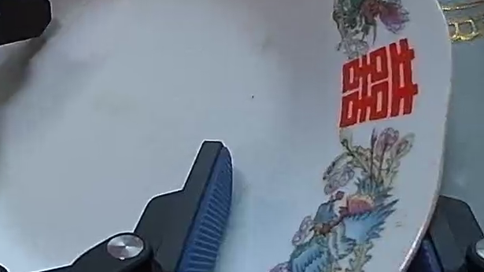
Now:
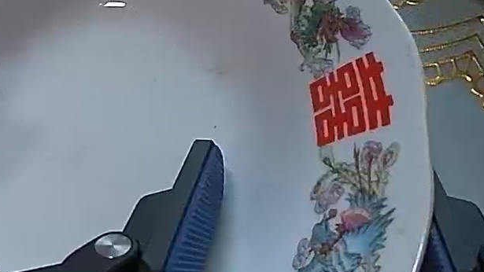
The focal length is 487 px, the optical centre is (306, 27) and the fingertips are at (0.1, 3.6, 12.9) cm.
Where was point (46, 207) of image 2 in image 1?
[88, 161]
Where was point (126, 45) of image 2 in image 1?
[180, 12]
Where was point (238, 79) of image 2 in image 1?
[281, 51]
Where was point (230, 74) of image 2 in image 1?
[275, 46]
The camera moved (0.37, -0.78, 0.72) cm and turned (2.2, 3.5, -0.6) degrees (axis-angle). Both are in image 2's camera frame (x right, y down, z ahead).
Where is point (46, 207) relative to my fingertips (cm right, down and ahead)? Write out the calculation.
Match in image 1: (88, 161)
Lens distortion: too large to triangulate
Depth ≈ 12.7 cm
Right of the camera ≈ -8.0 cm
Down from the camera ≈ 5.5 cm
Offset = (right, down, depth) - fingertips = (-8.0, 5.5, 12.7) - (0.1, 3.6, 12.9) = (-8.1, 1.9, -0.2) cm
Between the fingers? no
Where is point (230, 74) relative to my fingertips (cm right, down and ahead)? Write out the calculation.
Match in image 1: (275, 46)
Lens distortion: small
Corrected for the turn = (275, 46) rotated by (-2.2, -3.5, 0.6) degrees = (245, 64)
Shift in x = 245 - 230 = 15 px
Pixels from centre = 245 - 306 = -61 px
Depth = (focal length * move right - pixels from centre * move ahead) / shift = (487 * 0.37 - (-61) * 0.72) / 15 = (180.19 - (-43.92)) / 15 = 224.11 / 15 = 14.9 cm
Right of the camera = (x - centre x) * depth / focal length = (230 - 306) * 14.9 / 487 = -2.3 cm
Down from the camera = (y - centre y) * depth / focal length = (74 - 27) * 14.9 / 487 = 1.4 cm
Offset = (right, down, depth) - fingertips = (-2.3, 1.4, 14.9) - (0.1, 3.6, 12.9) = (-2.4, -2.2, 2.0) cm
Between the fingers? no
